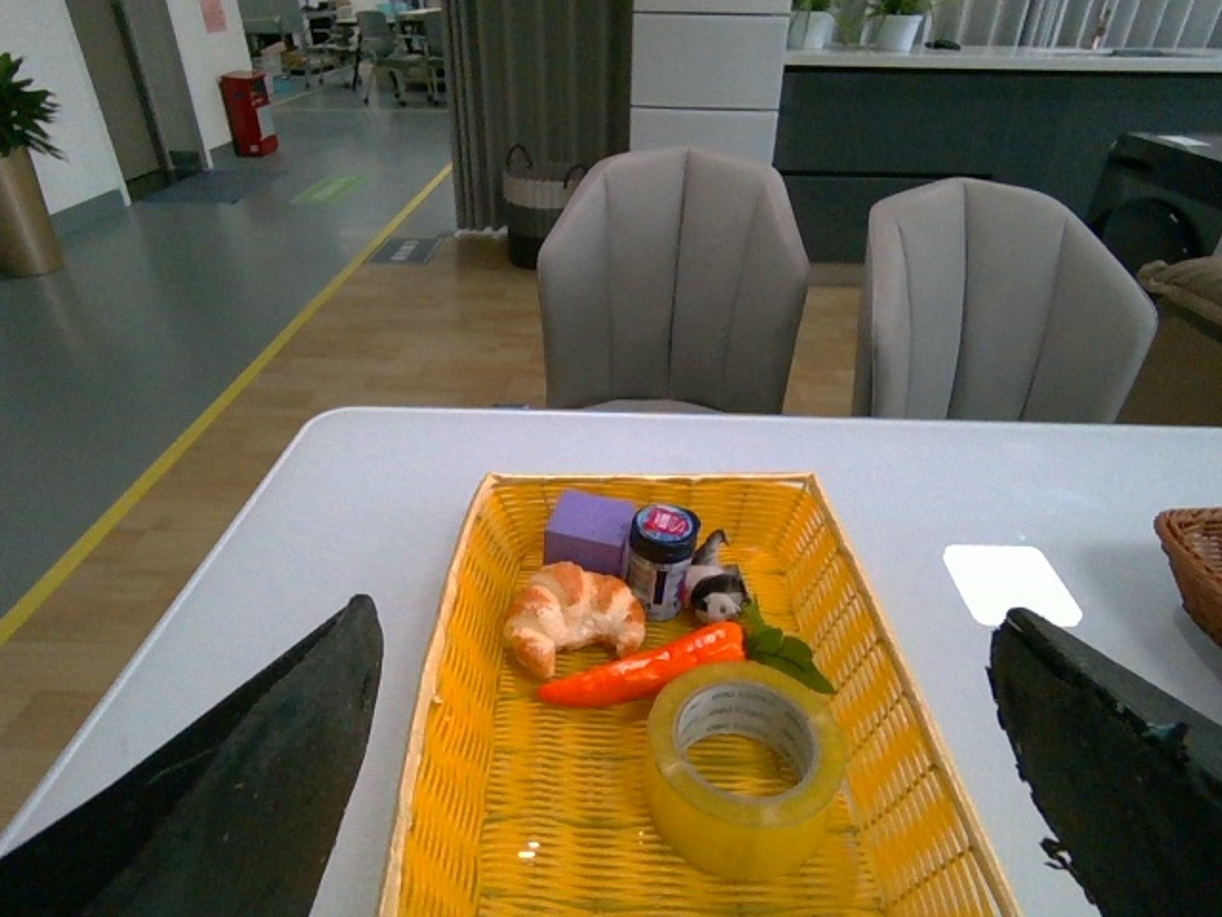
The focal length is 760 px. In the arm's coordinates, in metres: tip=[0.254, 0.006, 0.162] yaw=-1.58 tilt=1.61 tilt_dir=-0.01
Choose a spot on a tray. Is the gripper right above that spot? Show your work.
Tray: at (514, 801)
Spot straight below the gripper: below the picture
Gap right in the picture ≈ -0.053 m
Gap up in the picture ≈ 0.214 m
Picture right, in the arm's axes = (cos(yaw), sin(yaw)) = (cos(-1.58), sin(-1.58)) = (-0.009, -1.000)
Picture up, in the arm's axes = (-sin(yaw), cos(yaw)) = (1.000, -0.009)
Move = gap right × picture right + gap up × picture up = -0.053 × (-0.009, -1.000) + 0.214 × (1.000, -0.009) = (0.214, 0.051) m
Goal = tip + move = (0.254, 0.006) + (0.214, 0.051) = (0.468, 0.057) m
Length of the move = √(0.214² + 0.051²) = 0.220 m
Lined up (within 0.02 m)? 0.220 ≥ 0.02, so no
